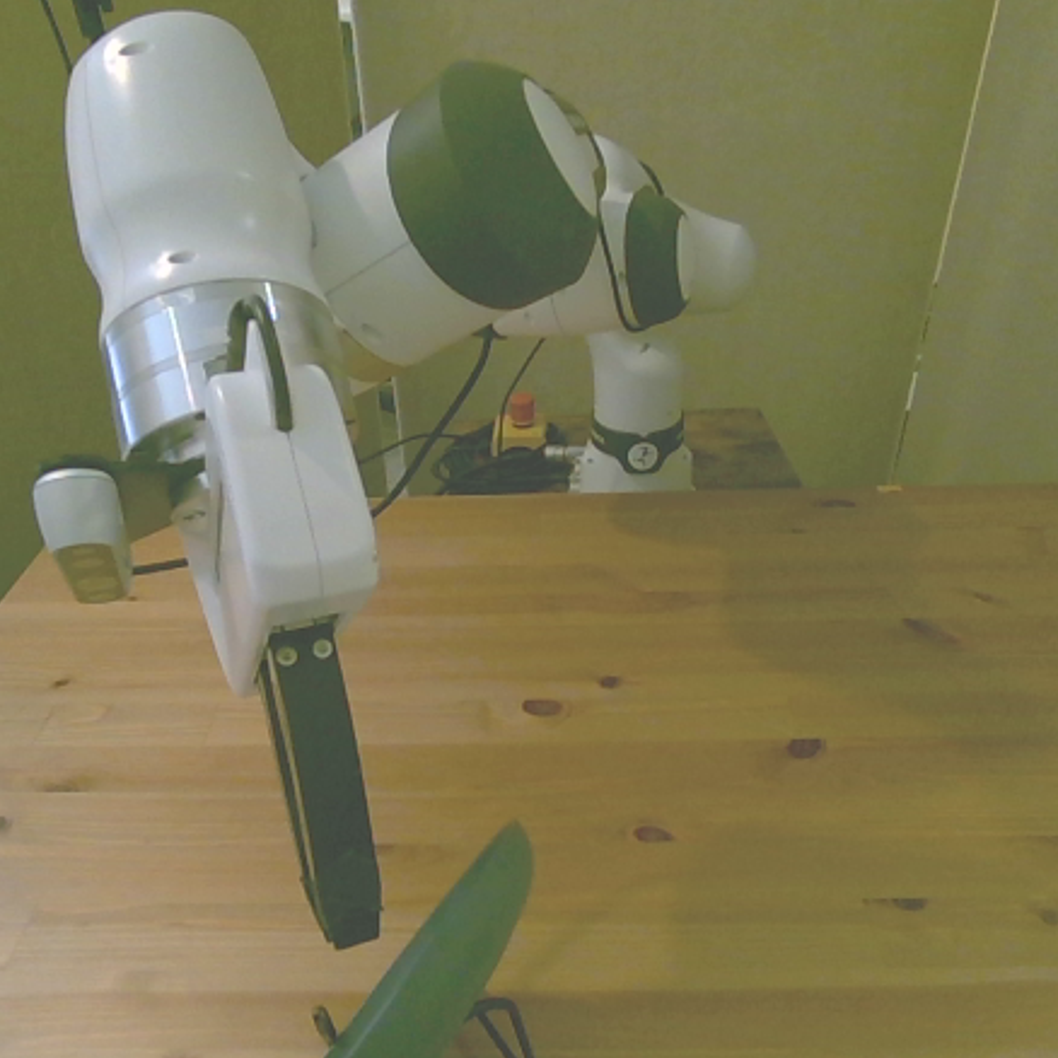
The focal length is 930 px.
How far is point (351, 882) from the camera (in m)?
0.305
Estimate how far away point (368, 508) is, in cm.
25.2
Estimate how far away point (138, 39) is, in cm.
33.3
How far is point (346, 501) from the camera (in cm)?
25.0
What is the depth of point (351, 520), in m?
0.248
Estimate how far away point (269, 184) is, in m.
0.338
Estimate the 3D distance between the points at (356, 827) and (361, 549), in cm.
10.9
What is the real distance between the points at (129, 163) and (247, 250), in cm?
5.0
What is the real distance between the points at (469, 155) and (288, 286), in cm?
8.5
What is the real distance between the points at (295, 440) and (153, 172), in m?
0.138
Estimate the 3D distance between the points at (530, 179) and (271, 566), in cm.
19.8
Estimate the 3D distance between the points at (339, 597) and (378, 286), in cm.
17.5
